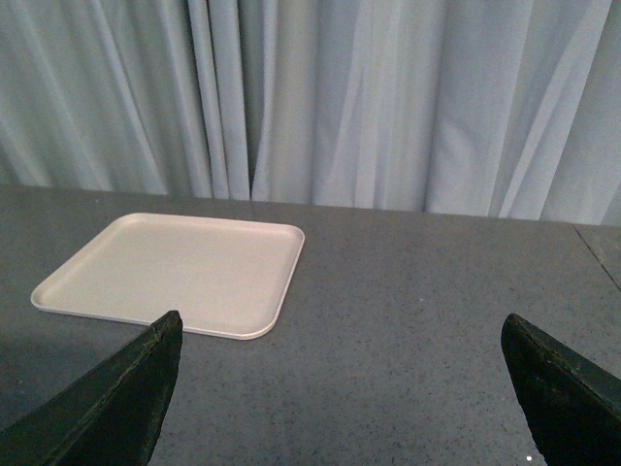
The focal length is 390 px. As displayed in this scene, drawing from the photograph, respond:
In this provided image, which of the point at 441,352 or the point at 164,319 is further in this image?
the point at 441,352

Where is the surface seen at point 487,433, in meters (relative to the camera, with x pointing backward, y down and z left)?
(-0.325, 0.166, -0.150)

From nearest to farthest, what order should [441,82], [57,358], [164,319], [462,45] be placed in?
[164,319], [57,358], [462,45], [441,82]

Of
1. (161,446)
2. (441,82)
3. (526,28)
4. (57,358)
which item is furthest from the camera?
(441,82)

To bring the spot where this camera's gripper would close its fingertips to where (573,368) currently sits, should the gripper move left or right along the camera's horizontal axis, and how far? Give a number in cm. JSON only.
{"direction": "right", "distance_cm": 4.5}

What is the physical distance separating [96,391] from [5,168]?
0.93 meters

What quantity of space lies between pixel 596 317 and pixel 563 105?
270mm

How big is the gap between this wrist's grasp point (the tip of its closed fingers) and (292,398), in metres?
0.28

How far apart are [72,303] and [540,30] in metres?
0.66

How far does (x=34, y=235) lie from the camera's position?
1.997ft

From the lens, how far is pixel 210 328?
429 millimetres

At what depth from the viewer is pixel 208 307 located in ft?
1.51

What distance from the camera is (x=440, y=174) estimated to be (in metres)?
0.60

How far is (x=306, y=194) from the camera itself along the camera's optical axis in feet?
2.24

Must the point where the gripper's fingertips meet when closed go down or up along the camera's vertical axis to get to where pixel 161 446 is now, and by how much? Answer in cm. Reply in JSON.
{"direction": "down", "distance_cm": 15.1}

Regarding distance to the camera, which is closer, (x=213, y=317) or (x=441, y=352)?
(x=441, y=352)

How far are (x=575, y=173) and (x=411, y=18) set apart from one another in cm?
32.3

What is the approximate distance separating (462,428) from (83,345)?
1.272 ft

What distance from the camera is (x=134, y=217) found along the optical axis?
64.2 centimetres

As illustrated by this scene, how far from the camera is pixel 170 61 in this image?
576 mm

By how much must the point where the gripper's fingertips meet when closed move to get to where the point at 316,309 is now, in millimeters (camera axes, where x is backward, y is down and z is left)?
(-356, 62, 1)

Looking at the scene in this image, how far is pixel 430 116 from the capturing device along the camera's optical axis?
22.36 inches

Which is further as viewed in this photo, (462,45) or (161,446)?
(462,45)

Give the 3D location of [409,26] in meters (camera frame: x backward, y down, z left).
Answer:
(-0.501, -0.276, -0.130)

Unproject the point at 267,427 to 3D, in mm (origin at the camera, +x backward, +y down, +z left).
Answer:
(-332, 164, 38)

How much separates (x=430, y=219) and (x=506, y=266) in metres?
0.15

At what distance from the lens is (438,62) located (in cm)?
52.2
